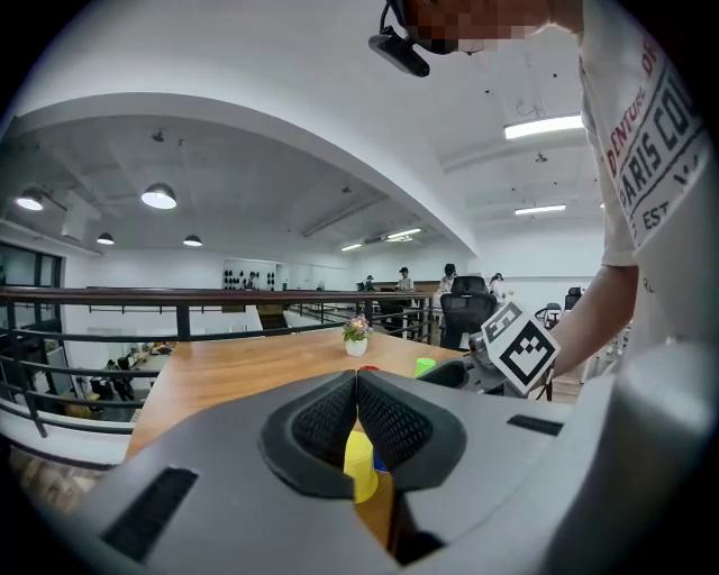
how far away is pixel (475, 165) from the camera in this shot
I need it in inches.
97.0 in

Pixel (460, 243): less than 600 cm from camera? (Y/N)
Y

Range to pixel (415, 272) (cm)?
537.4 cm

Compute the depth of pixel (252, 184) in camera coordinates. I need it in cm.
299.2 cm

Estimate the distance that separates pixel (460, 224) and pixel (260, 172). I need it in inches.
169.1 in

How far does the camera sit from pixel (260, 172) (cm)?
267.0 cm

